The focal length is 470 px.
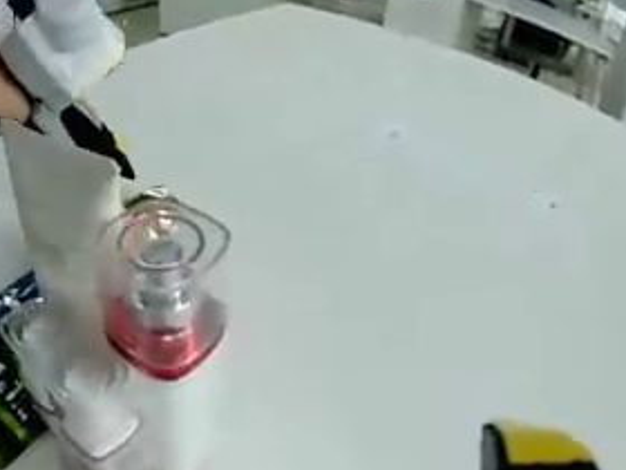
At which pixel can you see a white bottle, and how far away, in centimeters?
(59, 171), 13.9 centimeters

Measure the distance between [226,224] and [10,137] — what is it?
0.859 ft

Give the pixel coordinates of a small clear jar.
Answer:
(86, 417)

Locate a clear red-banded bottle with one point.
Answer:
(164,303)

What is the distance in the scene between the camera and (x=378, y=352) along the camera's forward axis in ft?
1.061

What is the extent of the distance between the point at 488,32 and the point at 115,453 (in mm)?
3184

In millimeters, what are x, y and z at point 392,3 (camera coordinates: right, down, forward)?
(446, -1144, 2144)

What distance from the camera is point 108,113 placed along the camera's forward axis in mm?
529

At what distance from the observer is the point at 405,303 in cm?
36.4

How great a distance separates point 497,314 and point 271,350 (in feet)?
0.638

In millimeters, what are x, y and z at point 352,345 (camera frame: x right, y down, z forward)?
(29, 77, 323)

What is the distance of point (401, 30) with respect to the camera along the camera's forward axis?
7.193 feet

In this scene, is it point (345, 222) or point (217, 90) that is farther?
point (217, 90)

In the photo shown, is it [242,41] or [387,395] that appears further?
[242,41]

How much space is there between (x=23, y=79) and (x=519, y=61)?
310.6 centimetres

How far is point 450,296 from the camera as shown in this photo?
37.8cm

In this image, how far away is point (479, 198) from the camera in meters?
0.506

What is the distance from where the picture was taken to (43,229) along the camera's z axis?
15.4 cm

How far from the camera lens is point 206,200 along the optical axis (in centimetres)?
42.4

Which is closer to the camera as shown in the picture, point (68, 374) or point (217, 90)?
point (68, 374)
